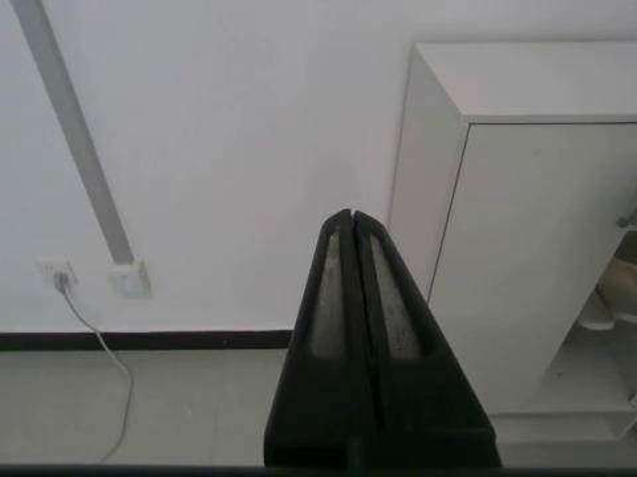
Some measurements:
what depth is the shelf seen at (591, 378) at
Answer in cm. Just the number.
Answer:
105.8
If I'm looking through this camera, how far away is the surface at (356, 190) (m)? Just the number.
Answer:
0.947
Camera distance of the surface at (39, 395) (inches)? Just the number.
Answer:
46.2
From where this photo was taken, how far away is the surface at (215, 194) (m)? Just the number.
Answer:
0.945
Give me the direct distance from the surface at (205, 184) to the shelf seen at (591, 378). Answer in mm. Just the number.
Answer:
1024
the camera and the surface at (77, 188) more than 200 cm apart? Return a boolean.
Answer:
False
